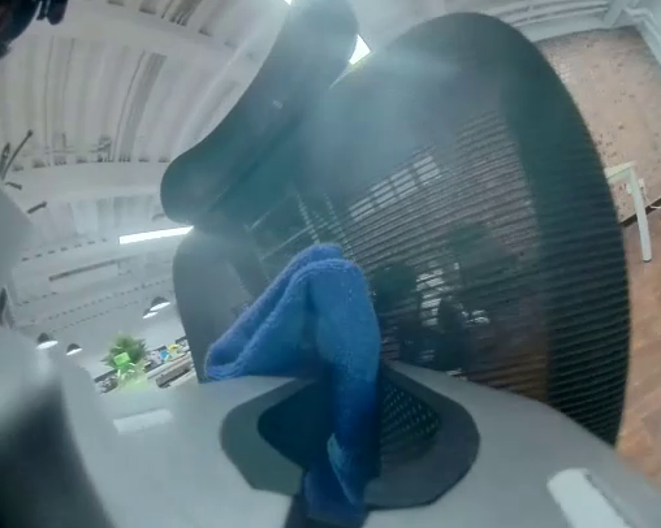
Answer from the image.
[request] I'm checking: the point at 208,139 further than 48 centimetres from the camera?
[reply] No
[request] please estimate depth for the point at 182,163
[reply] 27.0 centimetres
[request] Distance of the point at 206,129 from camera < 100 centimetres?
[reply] No
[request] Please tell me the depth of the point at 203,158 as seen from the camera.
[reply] 25.5 centimetres
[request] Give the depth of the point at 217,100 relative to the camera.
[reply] 155.9 centimetres
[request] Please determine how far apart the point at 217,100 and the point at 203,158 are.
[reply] 221.9 centimetres
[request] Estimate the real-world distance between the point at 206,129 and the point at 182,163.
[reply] 241.6 centimetres
